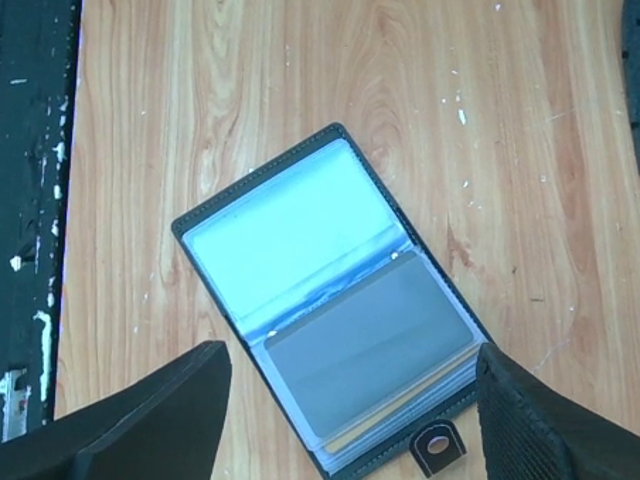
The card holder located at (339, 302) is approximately 0.098 m in width.
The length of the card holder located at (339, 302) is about 0.152 m.
